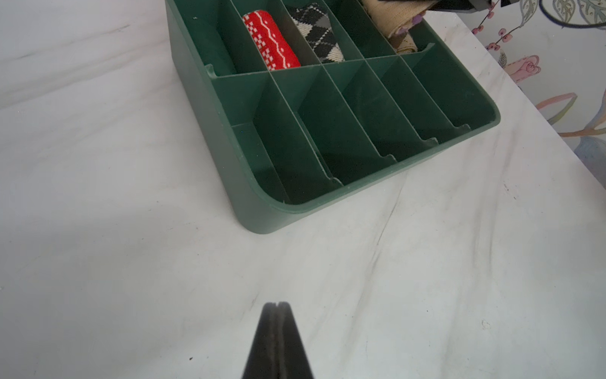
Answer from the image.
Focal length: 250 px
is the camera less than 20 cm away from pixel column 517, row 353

No.

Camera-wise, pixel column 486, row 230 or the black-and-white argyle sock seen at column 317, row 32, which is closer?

The black-and-white argyle sock seen at column 317, row 32.

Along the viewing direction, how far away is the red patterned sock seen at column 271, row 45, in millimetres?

241 mm.

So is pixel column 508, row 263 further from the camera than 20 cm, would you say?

Yes.

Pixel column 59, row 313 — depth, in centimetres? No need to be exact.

15 cm.

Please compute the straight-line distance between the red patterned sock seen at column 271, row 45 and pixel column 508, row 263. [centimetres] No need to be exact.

36 cm.

